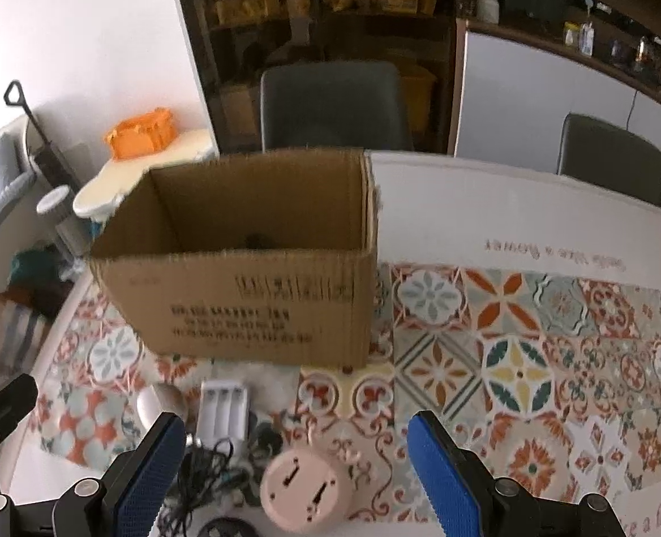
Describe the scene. An open cardboard box sits on a white table covered partly by a colorful tile-patterned mat, with a tangled black cable and a few small white and pink items in front of it. Dark chairs stand behind the table, and an orange basket rests on a pale surface to the left. Two blue-padded gripper fingers reach in from the bottom of the view.
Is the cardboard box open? Yes, its top is open.
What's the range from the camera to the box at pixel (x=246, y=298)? The box at pixel (x=246, y=298) sits about 0.249m away.
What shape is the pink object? The pink object is round, like a disc.
